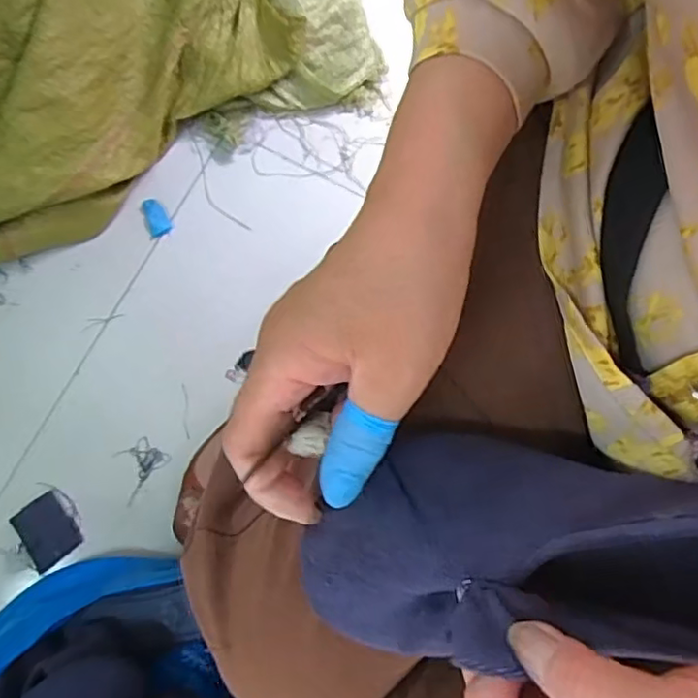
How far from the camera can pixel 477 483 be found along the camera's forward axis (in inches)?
9.94

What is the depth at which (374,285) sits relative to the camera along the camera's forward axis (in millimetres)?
213

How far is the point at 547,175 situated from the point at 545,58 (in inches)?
2.42

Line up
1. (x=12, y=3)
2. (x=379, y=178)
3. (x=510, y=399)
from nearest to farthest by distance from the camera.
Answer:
1. (x=379, y=178)
2. (x=510, y=399)
3. (x=12, y=3)

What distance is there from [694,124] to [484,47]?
81 mm

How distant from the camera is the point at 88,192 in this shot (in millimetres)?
763

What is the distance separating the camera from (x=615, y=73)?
27.6 centimetres

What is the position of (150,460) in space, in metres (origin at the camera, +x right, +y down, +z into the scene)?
(-0.246, 0.139, 0.761)

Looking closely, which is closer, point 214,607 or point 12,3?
point 214,607

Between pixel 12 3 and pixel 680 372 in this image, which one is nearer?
pixel 680 372

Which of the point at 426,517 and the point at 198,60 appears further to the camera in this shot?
the point at 198,60

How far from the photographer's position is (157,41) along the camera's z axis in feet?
2.609

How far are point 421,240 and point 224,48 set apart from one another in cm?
70.3

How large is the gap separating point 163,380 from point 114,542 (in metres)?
0.203

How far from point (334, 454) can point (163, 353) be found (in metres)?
0.599

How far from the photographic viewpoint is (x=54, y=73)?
711 millimetres

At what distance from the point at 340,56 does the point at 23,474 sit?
681 millimetres

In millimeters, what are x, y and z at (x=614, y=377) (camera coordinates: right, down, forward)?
(113, 12, 262)

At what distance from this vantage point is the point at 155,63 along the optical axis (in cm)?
79.9

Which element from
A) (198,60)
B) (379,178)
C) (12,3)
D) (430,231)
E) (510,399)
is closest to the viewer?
(430,231)

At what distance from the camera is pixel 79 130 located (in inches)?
29.16

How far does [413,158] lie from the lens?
0.731 ft

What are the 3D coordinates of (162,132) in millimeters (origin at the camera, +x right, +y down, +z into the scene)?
(-246, -286, 808)
